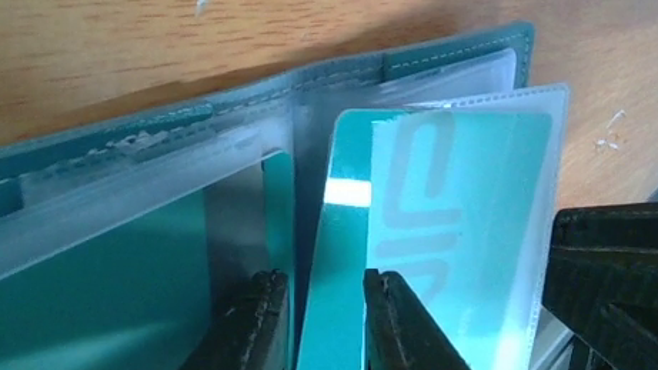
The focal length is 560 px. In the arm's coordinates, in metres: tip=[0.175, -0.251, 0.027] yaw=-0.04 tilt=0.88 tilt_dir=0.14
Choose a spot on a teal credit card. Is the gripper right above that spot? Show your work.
Teal credit card: pixel (60, 347)
Where the gripper would land: (304, 289)
Gap right in the image ~ -0.039 m
Gap up in the image ~ 0.009 m, ignoring height (the point only appears below the landing spot because of the viewpoint)
Image right, in the arm's axes = (cos(yaw), sin(yaw)) = (cos(-0.04), sin(-0.04)) = (0.999, -0.040)
Image up, in the arm's axes = (-sin(yaw), cos(yaw)) = (0.040, 0.999)
Move = gap right * image right + gap up * image up = -0.039 * (0.999, -0.040) + 0.009 * (0.040, 0.999) = (-0.039, 0.011) m
New position = tip + move = (0.175, -0.251) + (-0.039, 0.011) = (0.136, -0.240) m
Length of the move = sqrt((-0.039)**2 + 0.011**2) = 0.041 m
Lined up (within 0.02 m)? 0.041 >= 0.02, so no
